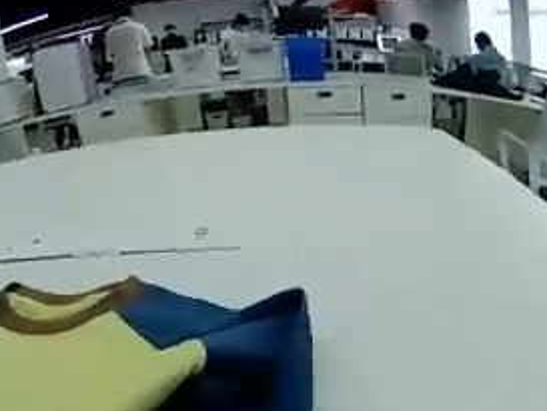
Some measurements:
From the lens, the spot at [377, 249] is about 15.1 inches away.
The spot at [251, 105] sits deeper in the scene than the spot at [389, 253], by 165.9 inches.
The range from the camera to the spot at [313, 263] is 14.2 inches.
A string stretched from the spot at [389, 253] to the spot at [15, 45] would measure 259.0 inches.
